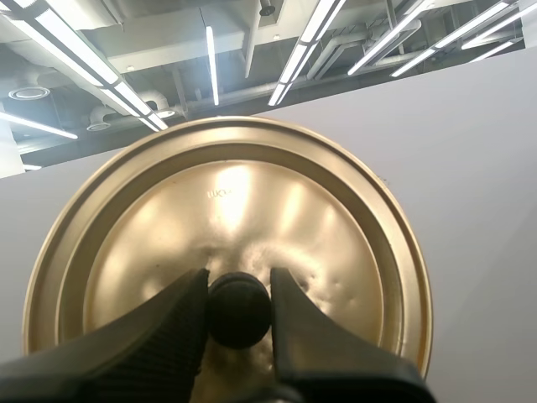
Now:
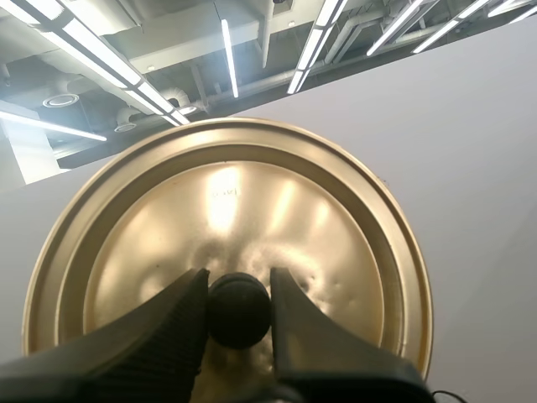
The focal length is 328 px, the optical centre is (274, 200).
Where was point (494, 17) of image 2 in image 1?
[467, 50]
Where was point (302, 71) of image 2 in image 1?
[284, 84]
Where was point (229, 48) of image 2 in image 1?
[212, 55]
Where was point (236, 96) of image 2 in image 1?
[216, 104]
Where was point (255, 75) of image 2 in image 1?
[237, 84]
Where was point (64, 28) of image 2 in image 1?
[37, 18]
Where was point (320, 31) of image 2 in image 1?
[305, 47]
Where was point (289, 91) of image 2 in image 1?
[270, 103]
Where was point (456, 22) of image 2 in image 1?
[433, 51]
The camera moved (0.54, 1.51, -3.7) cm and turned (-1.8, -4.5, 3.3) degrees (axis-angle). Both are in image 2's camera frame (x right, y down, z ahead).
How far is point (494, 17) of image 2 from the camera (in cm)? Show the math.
Same point in image 1: (467, 50)
Lens distortion: small
Without the rotation = (467, 50) rotated by (1.8, 4.5, -3.3) degrees = (497, 17)
Parallax in x = 497 − 494 = 3 px, too small to triangulate
Depth by eye ≈ 484.3 cm
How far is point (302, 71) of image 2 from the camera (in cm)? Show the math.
Same point in image 1: (284, 84)
Lens distortion: small
Without the rotation = (284, 84) rotated by (1.8, 4.5, -3.3) degrees = (303, 71)
Parallax in x = 303 − 302 = 1 px, too small to triangulate
Depth by eye ≈ 419.6 cm
